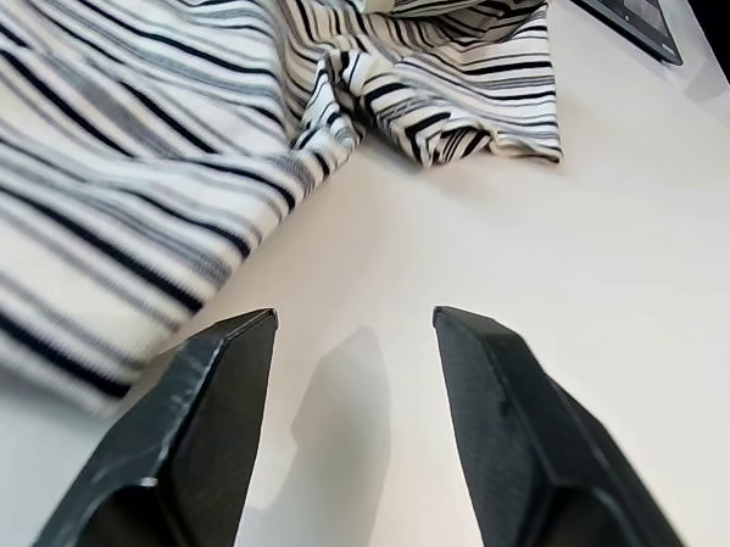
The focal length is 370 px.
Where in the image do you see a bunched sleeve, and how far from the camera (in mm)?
(458, 116), 185 mm

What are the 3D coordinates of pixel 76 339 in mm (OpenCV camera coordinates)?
(-65, 15, 83)

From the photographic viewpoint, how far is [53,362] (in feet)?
0.27

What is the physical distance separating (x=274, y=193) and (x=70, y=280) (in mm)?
60

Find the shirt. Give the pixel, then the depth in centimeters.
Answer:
[117,138], 11.9 centimeters

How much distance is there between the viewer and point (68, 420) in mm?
83

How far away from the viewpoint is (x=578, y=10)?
0.43m

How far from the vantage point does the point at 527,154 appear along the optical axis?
231mm

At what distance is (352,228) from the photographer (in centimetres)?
14.8

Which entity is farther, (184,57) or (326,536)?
(184,57)

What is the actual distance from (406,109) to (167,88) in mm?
100

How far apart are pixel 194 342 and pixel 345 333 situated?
6.2 cm

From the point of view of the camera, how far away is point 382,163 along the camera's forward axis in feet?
0.58

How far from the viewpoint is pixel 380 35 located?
0.728 feet

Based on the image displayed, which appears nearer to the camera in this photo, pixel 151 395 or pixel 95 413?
pixel 151 395

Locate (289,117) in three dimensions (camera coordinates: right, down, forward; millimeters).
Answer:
(-32, -65, 159)

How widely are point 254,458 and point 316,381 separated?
0.04 m

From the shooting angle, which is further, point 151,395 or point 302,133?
point 302,133

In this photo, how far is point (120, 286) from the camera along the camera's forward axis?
0.09m
